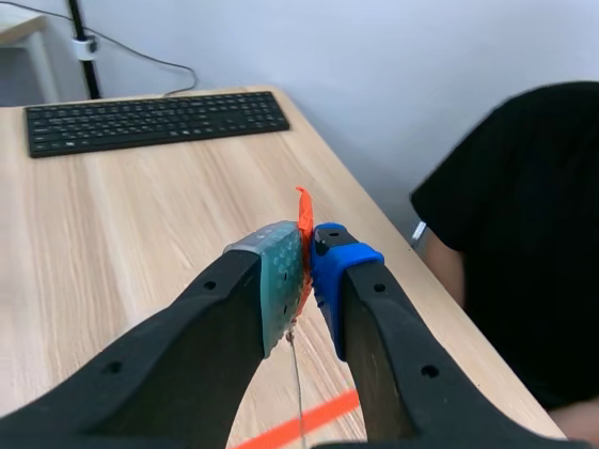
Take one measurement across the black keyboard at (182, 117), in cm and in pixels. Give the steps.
Real span ≈ 40.8 cm
Edge pixels: (28, 132), (280, 108)
Apparent span = √((280 - 28)² + (132 - 108)²) = 253 px
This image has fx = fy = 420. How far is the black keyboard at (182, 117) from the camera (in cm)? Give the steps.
Distance = focal length × real span / apparent span = 420 × 40.8 / 253 = 67.7 cm
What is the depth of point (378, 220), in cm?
67.3
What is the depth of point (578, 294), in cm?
54.7
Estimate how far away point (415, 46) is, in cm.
78.6
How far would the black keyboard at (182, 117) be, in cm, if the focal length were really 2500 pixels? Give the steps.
Distance = focal length × real span / apparent span = 2500 × 40.8 / 253 = 403.2 cm
